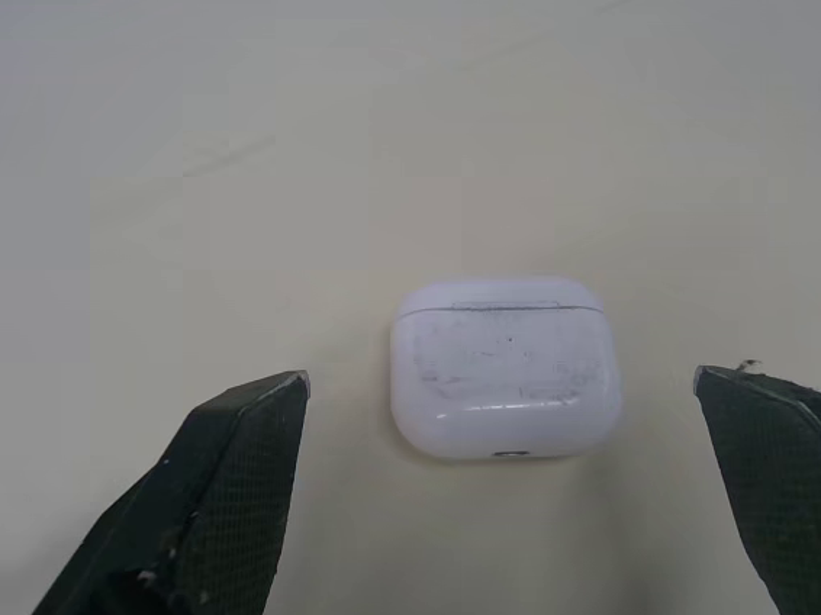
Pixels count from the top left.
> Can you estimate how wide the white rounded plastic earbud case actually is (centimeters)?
About 4.9 cm, judging by the image.
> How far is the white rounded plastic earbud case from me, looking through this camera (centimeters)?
I'd say 12.0 cm.
